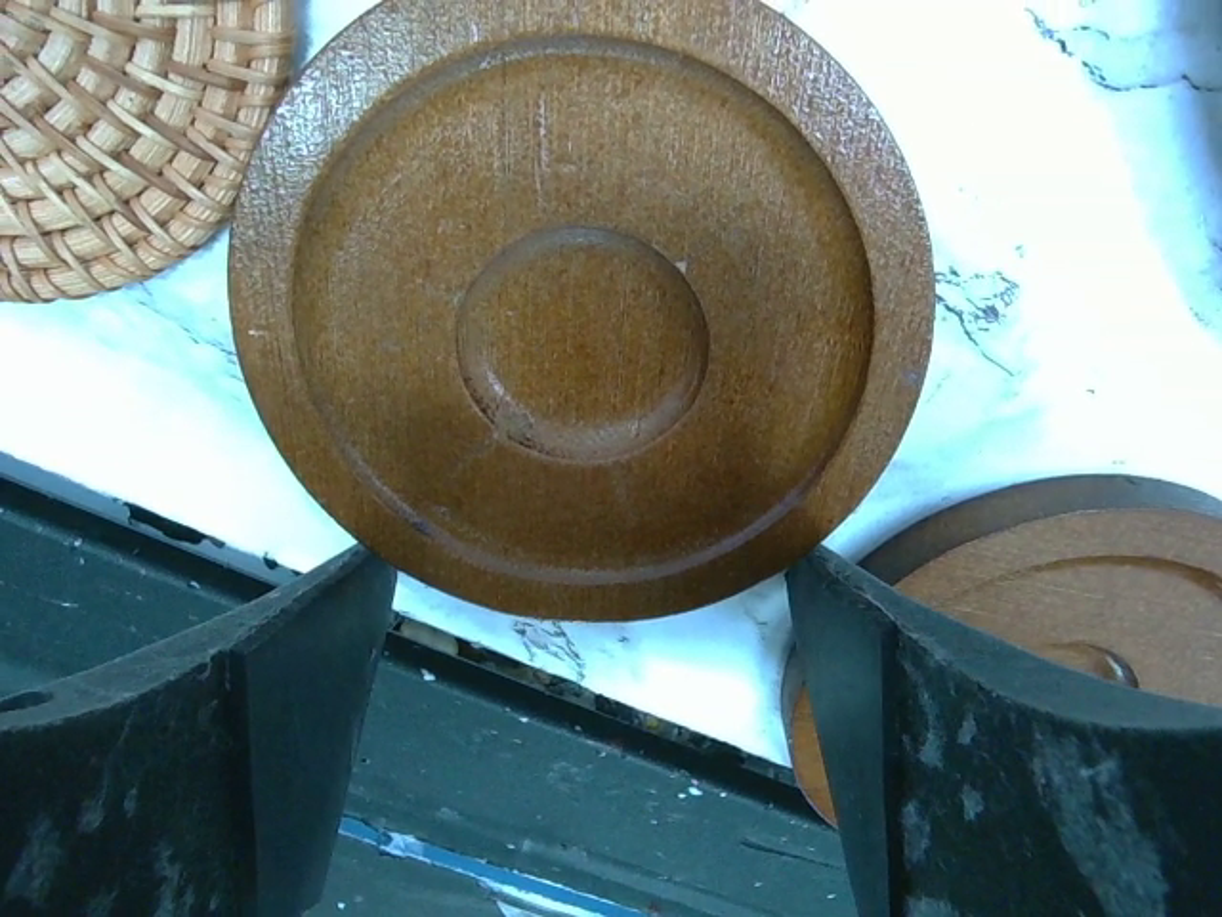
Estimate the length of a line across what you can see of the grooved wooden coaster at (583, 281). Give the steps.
True size: about 10.6 cm
Opposite edges: (233, 309), (930, 309)
Apparent size = 930 - 233 = 697 px
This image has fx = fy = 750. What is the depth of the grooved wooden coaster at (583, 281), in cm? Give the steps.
Distance = focal length * true size / apparent size = 750 * 10.6 / 697 = 11.4 cm
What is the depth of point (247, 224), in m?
0.11
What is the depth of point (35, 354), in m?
0.13
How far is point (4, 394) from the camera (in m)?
0.14
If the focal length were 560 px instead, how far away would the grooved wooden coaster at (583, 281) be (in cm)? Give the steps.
Distance = focal length * true size / apparent size = 560 * 10.6 / 697 = 8.5 cm
